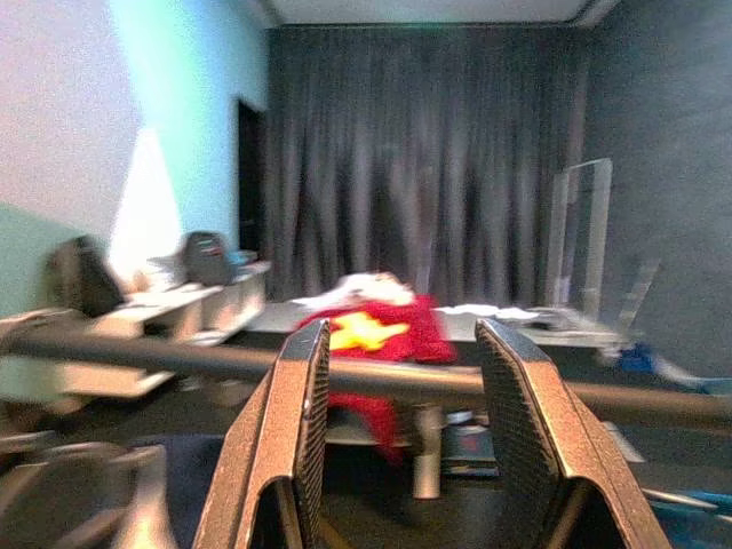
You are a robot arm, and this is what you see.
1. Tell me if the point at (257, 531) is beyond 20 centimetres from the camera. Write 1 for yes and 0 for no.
0
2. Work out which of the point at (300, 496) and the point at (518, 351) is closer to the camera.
the point at (300, 496)
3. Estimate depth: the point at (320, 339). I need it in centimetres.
9.8 centimetres
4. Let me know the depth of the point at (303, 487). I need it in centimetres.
6.6 centimetres
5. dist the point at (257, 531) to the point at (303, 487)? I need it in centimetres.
0.8 centimetres
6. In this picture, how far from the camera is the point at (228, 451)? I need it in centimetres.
7.2 centimetres
